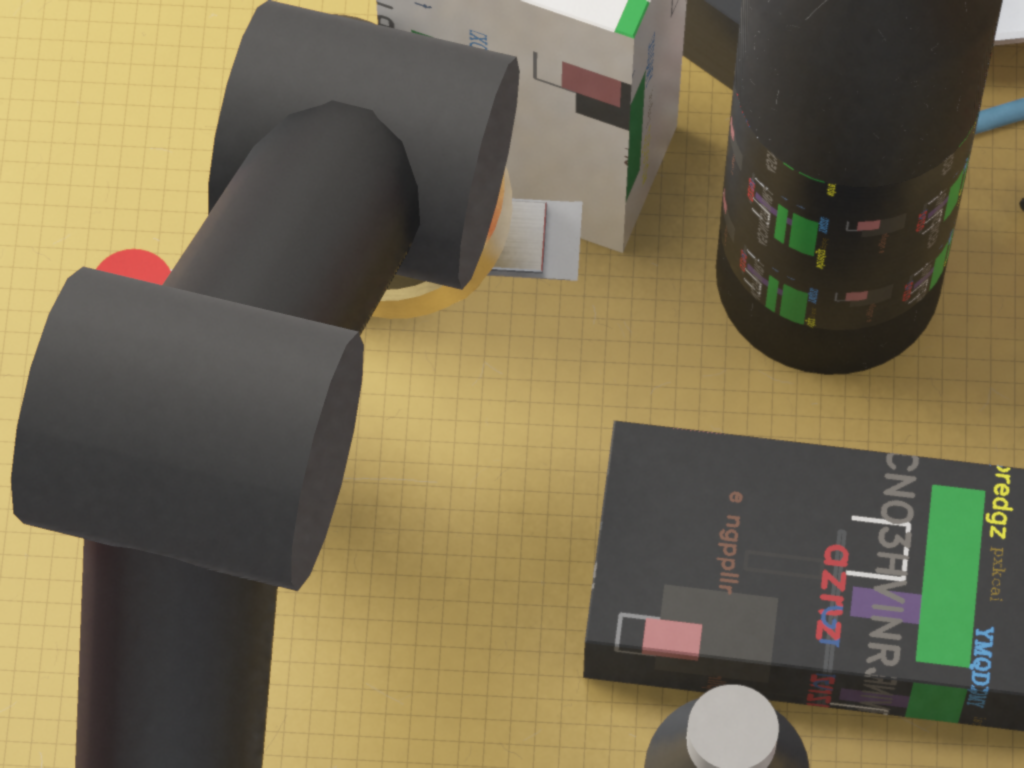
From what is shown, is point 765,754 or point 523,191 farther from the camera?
point 523,191

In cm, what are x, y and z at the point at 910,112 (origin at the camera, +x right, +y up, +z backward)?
(13.5, 9.2, -139.3)

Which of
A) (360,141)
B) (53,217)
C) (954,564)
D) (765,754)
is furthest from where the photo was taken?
(53,217)

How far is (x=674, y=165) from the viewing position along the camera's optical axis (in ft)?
5.31

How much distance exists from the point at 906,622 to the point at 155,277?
29.9 cm

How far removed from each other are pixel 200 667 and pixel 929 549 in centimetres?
46.5

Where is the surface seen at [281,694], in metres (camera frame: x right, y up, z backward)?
(-0.085, -0.115, -1.524)

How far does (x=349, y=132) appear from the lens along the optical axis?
116.2 centimetres

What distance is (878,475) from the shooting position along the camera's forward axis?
4.988 ft

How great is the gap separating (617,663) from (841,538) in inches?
3.70

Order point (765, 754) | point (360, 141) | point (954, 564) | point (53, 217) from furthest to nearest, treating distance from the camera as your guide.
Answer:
point (53, 217) → point (954, 564) → point (765, 754) → point (360, 141)

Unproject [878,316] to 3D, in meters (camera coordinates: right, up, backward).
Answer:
(0.137, 0.025, -1.538)

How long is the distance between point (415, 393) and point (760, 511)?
149 mm

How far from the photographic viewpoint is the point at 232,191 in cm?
114.6

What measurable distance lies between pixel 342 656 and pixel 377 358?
0.12m

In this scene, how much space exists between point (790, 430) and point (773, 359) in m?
0.03

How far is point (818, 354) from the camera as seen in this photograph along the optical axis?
5.131 ft

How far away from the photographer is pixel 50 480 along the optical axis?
1058mm

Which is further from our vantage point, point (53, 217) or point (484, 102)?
point (53, 217)

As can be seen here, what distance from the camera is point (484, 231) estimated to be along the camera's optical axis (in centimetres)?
122.4

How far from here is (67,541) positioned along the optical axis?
155.0 centimetres

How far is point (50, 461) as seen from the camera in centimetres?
105.5
